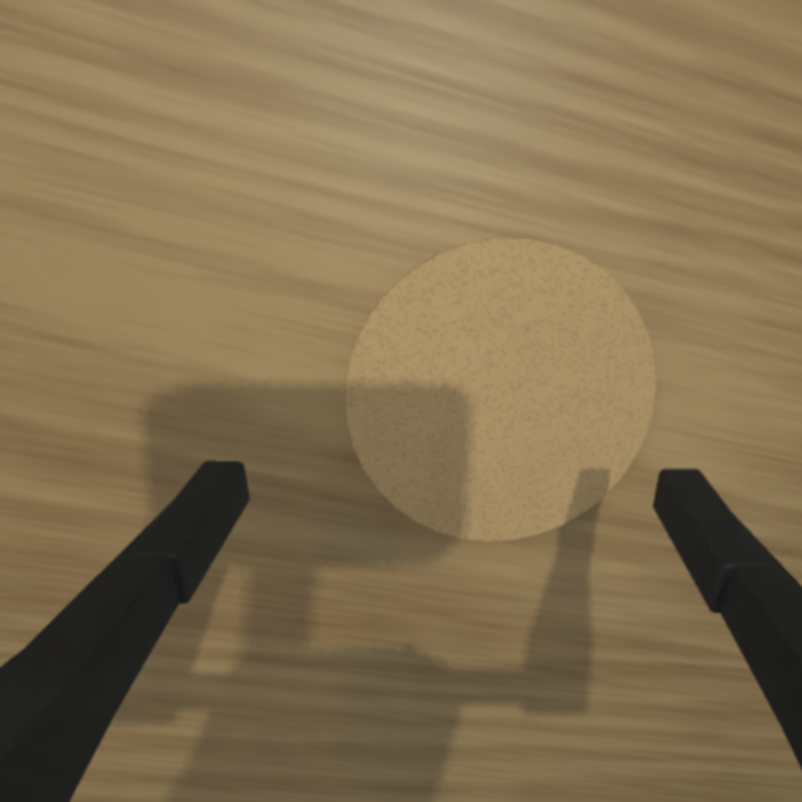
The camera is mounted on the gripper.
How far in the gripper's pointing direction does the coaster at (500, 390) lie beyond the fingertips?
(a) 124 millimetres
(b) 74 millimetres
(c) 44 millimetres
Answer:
(c) 44 millimetres
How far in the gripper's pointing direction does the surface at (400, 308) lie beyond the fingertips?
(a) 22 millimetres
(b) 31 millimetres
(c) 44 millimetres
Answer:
(c) 44 millimetres
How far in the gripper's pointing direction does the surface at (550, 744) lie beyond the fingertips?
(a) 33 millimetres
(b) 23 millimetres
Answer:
(a) 33 millimetres
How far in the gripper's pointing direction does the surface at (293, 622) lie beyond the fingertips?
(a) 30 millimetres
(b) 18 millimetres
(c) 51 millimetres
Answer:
(a) 30 millimetres
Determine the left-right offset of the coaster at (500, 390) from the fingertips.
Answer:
right: 14 millimetres
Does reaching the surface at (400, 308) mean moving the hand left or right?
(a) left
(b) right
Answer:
(a) left
